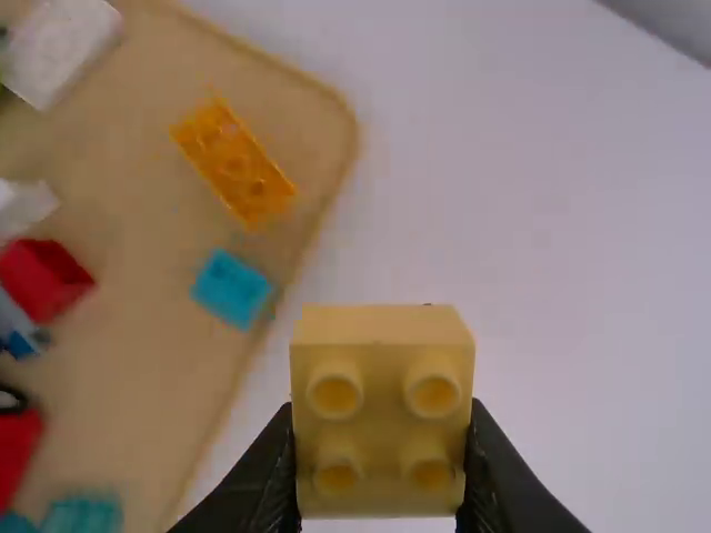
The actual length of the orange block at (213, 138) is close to six centimetres.
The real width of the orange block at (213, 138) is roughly three centimetres.
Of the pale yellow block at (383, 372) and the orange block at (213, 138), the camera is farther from the orange block.
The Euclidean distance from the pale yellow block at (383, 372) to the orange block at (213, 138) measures seventeen centimetres.
